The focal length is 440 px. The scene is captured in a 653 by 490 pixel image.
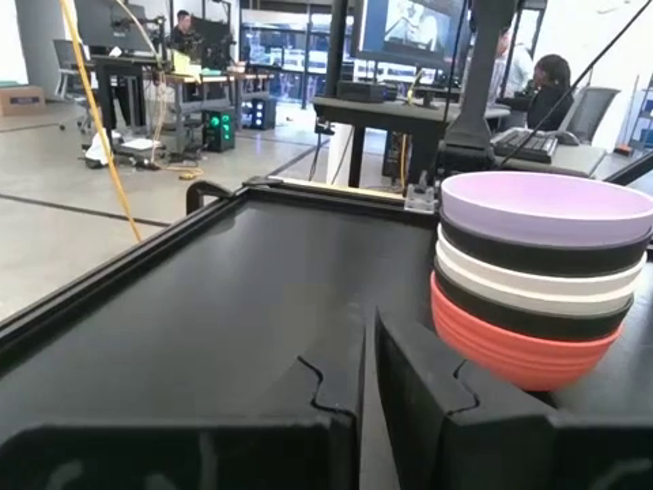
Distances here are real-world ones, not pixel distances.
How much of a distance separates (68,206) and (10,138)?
2642mm

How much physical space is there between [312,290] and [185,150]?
15.637ft

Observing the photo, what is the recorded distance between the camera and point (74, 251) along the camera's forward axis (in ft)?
8.346

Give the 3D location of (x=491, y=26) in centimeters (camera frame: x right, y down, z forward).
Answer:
(26.3, -34.7, 69.7)

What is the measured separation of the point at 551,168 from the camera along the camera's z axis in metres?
1.034

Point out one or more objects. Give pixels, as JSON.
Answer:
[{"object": "pale lavender bowl", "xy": [547, 208]}]

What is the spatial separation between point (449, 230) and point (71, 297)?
0.352 meters

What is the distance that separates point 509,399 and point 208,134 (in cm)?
534.9

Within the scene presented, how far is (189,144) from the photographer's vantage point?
497.8cm

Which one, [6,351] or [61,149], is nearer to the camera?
[6,351]

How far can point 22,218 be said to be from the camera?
2.913 meters

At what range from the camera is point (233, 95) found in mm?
5411

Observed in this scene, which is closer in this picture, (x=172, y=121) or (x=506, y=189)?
(x=506, y=189)

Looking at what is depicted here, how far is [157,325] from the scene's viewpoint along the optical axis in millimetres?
411

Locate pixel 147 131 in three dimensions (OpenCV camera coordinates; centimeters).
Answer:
(-194.9, -123.8, 481.5)

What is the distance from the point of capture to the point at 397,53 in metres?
1.307

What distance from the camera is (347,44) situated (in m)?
1.335

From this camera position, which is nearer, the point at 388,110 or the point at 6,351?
the point at 6,351
